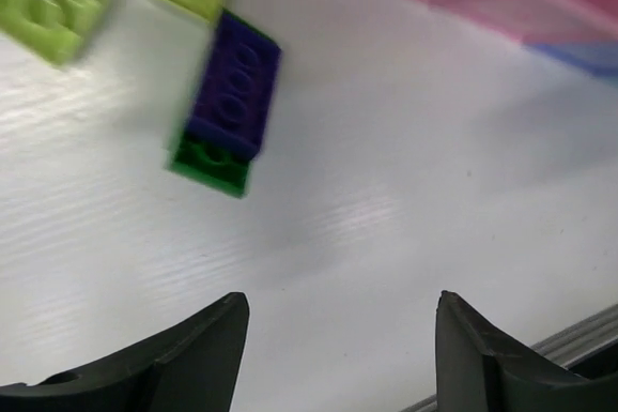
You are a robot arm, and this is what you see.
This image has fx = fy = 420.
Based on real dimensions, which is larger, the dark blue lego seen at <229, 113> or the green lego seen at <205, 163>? The dark blue lego.
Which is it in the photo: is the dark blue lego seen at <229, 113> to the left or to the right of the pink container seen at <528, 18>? Left.
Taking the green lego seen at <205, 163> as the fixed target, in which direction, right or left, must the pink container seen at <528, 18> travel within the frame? Left.
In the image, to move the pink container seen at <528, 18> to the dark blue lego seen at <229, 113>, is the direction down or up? Down.
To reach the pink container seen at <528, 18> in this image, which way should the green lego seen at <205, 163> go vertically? Up.
